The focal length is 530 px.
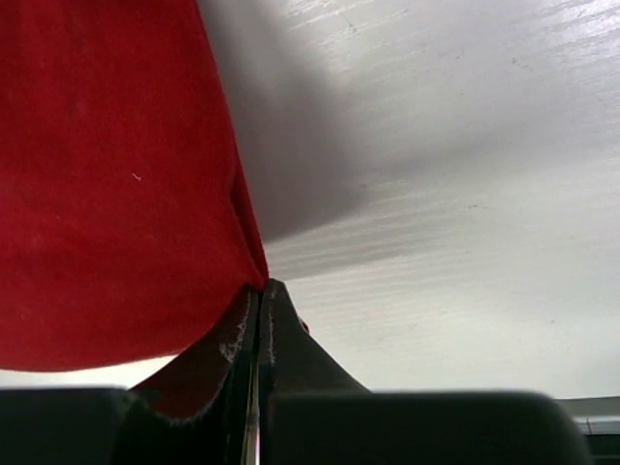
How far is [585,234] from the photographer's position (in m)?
0.17

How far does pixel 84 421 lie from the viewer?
0.03 meters

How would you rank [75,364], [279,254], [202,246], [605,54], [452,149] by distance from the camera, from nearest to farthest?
[605,54], [452,149], [202,246], [279,254], [75,364]

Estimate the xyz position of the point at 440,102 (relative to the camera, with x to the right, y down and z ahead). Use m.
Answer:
(0.038, -0.038, 0.156)

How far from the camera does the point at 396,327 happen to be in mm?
213

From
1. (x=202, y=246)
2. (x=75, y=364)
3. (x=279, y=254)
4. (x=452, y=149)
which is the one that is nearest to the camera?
(x=452, y=149)

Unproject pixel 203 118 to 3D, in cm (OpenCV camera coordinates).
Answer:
(-3.3, -3.6, 16.5)

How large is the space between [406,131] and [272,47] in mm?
48

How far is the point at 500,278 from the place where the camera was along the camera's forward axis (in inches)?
7.36

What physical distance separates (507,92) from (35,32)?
0.14 metres

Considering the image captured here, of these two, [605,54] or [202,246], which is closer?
[605,54]

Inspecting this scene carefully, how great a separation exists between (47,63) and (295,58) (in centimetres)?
8.2

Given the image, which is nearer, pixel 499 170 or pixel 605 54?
pixel 605 54

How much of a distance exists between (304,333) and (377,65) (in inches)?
3.39

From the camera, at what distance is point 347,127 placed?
16.7 cm

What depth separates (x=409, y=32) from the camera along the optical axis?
0.15m

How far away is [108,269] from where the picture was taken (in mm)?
209

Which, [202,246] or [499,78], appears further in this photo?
[202,246]

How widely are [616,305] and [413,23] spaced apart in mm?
116

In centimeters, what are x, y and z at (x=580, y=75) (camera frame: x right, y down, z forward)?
(7.1, -4.2, 14.3)

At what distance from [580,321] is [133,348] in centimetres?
17.5

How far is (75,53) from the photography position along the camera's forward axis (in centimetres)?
16.3

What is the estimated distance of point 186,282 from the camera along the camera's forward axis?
0.644ft
